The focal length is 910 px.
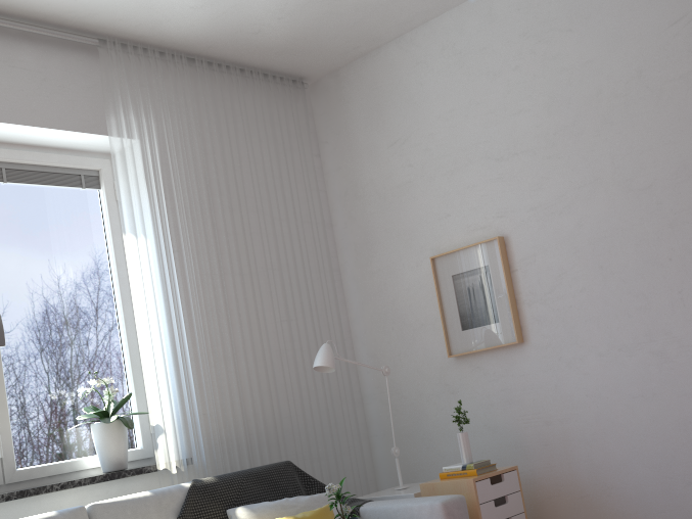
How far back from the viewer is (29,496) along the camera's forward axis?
3535mm

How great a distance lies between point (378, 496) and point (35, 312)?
69.6 inches

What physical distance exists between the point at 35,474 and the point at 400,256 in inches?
82.7

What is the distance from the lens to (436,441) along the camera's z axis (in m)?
4.65

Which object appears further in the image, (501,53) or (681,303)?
(501,53)

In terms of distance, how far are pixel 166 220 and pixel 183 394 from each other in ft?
2.67

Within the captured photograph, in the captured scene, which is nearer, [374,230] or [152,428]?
[152,428]

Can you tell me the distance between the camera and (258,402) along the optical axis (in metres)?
4.40

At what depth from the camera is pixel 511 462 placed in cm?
434

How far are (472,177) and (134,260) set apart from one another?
1678mm

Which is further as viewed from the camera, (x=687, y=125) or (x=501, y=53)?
(x=501, y=53)

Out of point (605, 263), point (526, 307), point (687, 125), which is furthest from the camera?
point (526, 307)

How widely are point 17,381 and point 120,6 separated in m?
1.68

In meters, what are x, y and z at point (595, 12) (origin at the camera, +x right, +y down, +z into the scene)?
(1.11, -1.10, 4.06)

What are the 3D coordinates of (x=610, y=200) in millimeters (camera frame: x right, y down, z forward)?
(1175, -261, 3995)

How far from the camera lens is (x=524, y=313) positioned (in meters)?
4.29

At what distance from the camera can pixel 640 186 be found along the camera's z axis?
12.8 feet

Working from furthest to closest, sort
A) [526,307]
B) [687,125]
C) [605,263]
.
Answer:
[526,307]
[605,263]
[687,125]

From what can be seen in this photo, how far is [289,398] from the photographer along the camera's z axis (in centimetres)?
455

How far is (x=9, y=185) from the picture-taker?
4130 millimetres

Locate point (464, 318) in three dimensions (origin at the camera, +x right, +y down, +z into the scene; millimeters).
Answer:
(591, 293, 4487)

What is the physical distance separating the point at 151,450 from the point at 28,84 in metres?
1.72

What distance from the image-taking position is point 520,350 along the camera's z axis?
4.31 metres
